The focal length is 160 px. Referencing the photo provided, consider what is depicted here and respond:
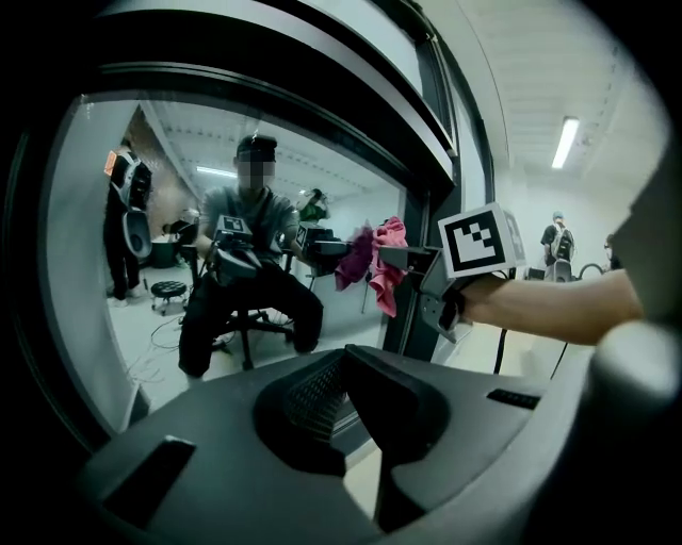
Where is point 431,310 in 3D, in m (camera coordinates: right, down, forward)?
(0.114, 0.051, 0.190)

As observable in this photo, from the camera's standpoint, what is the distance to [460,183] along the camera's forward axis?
0.359m

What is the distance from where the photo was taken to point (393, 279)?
0.261m

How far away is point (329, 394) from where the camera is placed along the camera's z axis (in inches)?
3.26

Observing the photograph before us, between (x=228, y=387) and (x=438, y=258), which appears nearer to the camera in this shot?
(x=228, y=387)

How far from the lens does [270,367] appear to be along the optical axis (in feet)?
0.235

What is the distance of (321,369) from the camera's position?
0.250ft

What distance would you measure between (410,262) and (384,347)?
45.5 centimetres

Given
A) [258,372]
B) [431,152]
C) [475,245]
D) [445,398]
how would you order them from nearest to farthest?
[445,398]
[258,372]
[475,245]
[431,152]

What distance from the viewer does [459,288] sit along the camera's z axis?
0.526 ft

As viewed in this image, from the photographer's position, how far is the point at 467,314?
0.165 m

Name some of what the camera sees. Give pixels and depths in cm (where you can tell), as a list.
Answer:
- cloth (388, 293): 24.9 cm
- person (557, 241)

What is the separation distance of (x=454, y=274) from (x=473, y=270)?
0.77 inches

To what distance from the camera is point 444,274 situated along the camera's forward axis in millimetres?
161

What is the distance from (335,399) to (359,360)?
0.036 m

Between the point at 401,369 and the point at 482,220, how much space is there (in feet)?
0.507

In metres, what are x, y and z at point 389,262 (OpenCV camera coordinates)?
(0.074, -0.014, 0.250)

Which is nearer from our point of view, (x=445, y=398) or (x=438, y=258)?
(x=445, y=398)
